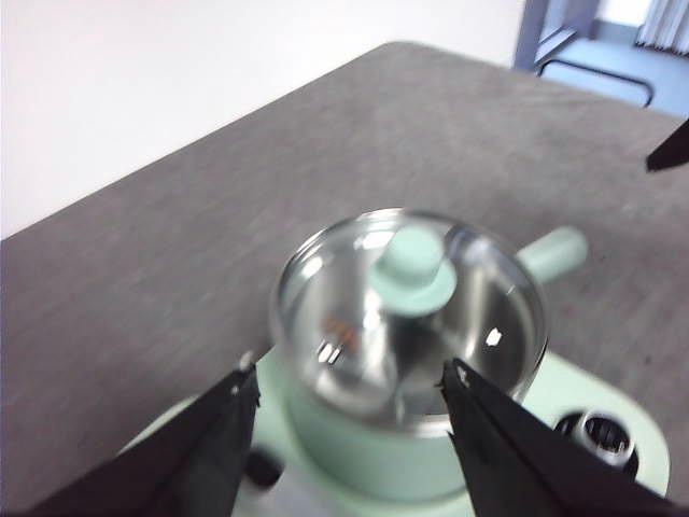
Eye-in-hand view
please estimate depth for the pot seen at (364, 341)
About 32.7 cm.

How big is the sideways gap from the hand to the pot, and which way?
For the pot: 0.7 cm right.

